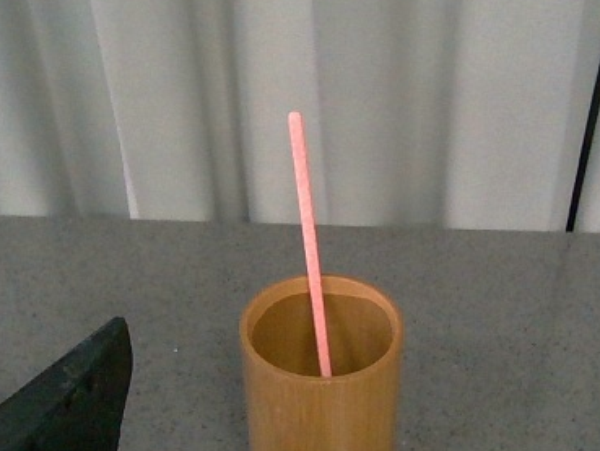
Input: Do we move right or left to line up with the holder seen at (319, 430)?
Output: Hmm, left.
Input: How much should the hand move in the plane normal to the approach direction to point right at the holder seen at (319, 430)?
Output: Move 1.5 cm left and 18.0 cm down.
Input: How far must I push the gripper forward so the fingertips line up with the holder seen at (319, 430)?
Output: Something like 13.2 cm.
